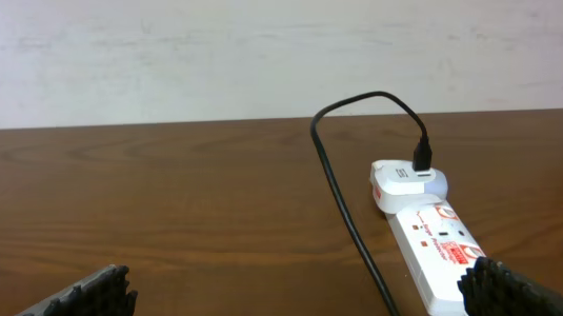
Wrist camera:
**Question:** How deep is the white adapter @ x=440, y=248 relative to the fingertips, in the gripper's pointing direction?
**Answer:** 174 millimetres

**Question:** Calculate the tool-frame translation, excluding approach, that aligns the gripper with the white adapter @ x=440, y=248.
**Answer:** Right 133 millimetres / down 115 millimetres

